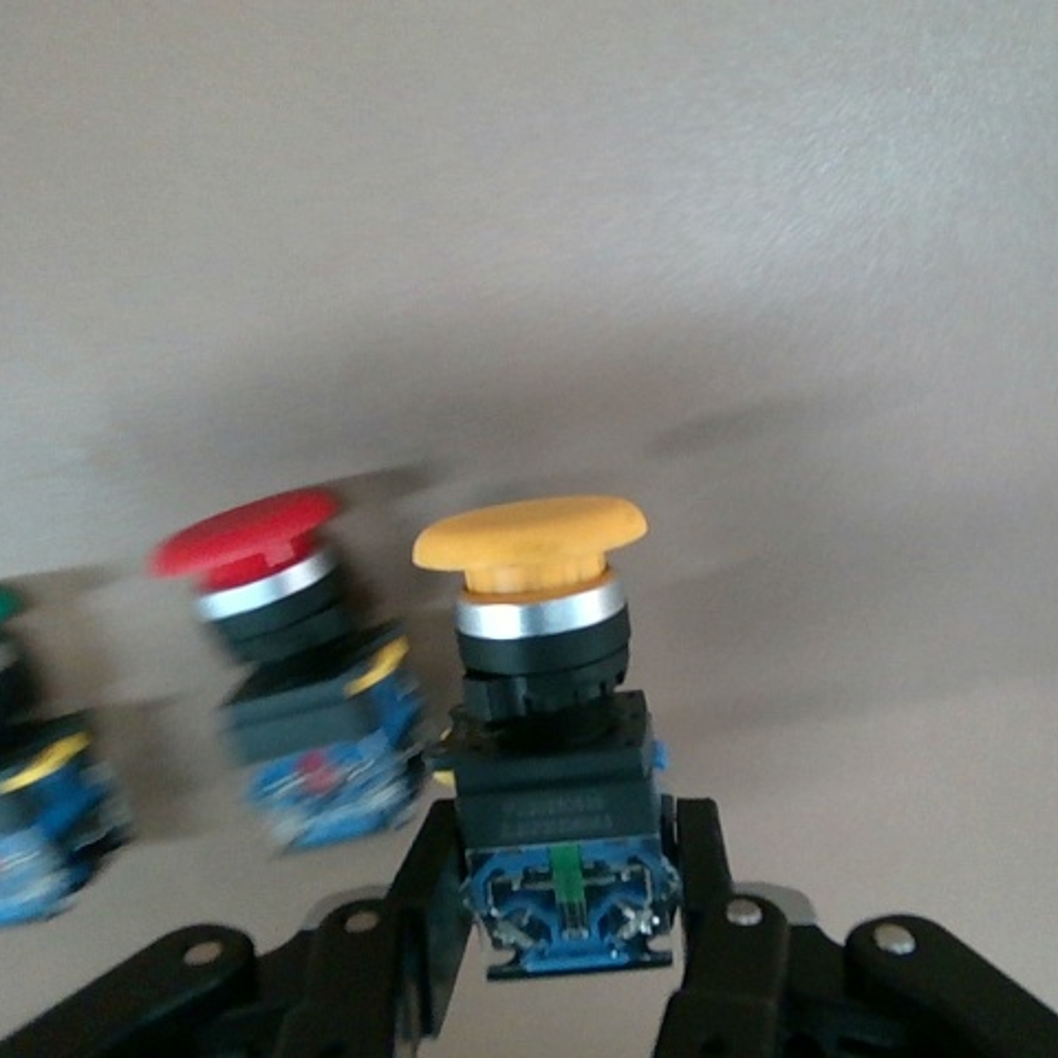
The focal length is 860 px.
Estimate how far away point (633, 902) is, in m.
0.144
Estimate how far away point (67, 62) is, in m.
0.181
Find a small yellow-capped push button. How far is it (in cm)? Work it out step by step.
Location: (532, 545)
Edges: (415, 545), (622, 545)
Size in pixels = 622 - 415 = 207 px
Physical size ~ 3.5 cm
Distance = focal length * physical size / size in pixels = 860 * 3.5 / 207 = 14.5 cm
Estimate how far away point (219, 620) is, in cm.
18.6
